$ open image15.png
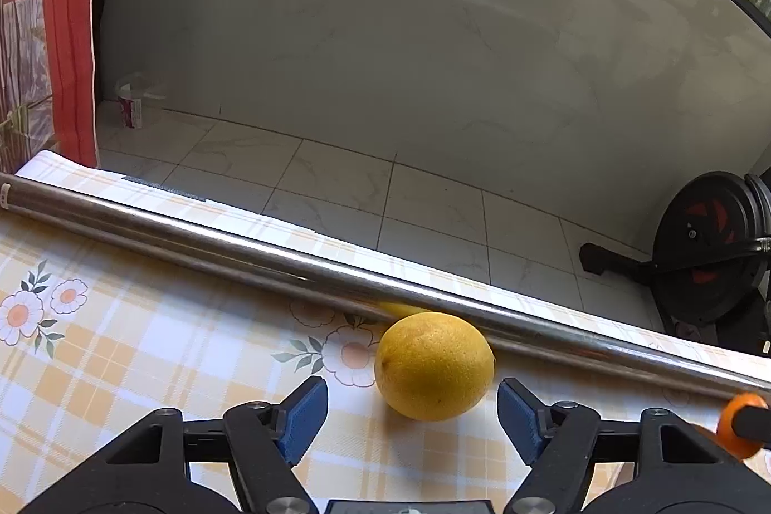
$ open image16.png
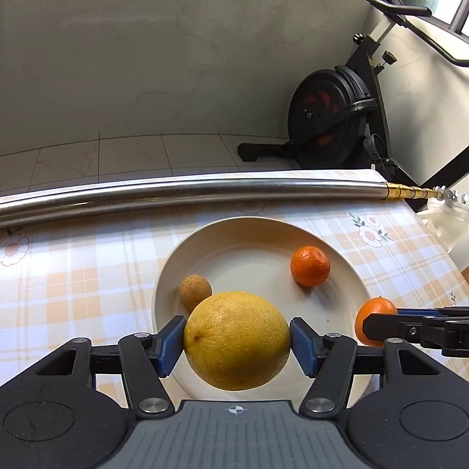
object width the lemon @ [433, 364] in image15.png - 60 millimeters
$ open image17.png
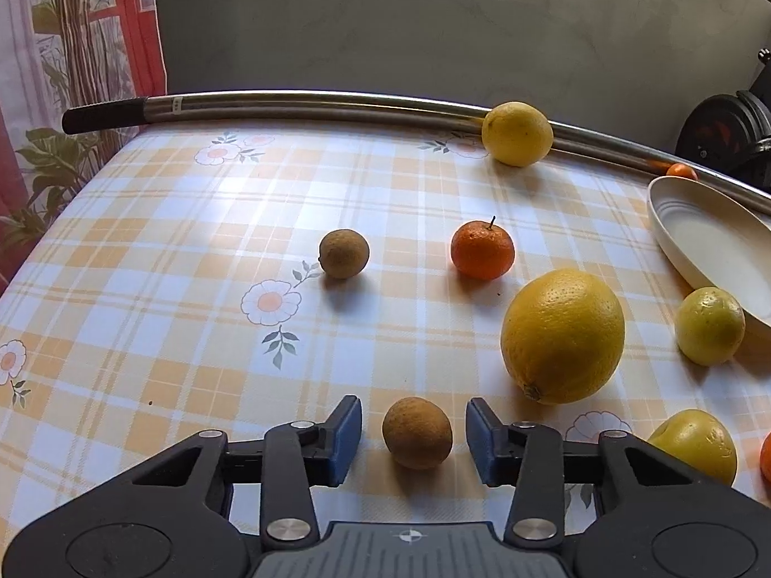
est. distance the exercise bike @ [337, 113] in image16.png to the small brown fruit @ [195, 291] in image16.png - 1015 millimeters
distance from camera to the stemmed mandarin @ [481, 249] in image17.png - 217 millimeters
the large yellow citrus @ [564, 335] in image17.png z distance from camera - 154 millimeters
